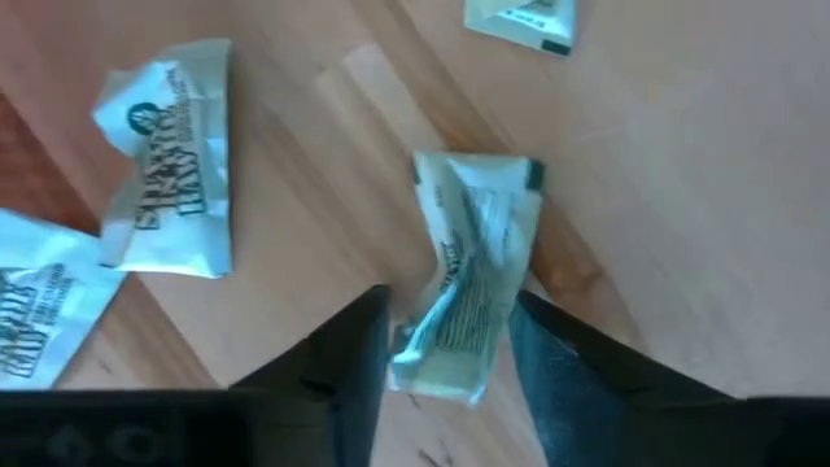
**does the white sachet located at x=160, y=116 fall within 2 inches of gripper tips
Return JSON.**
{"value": false}

